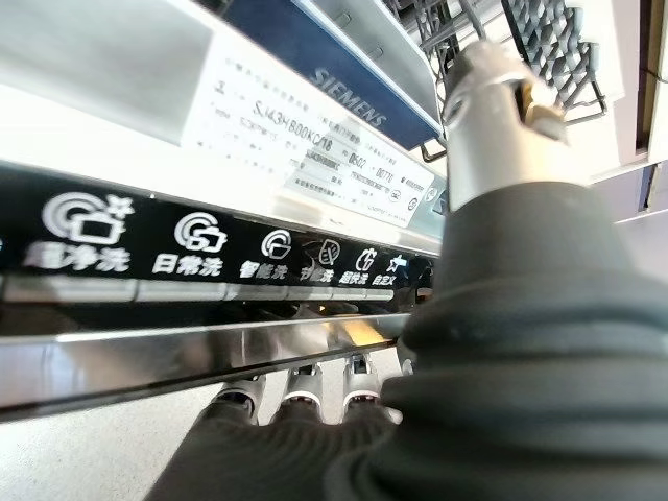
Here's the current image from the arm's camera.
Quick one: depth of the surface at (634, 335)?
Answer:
42 millimetres
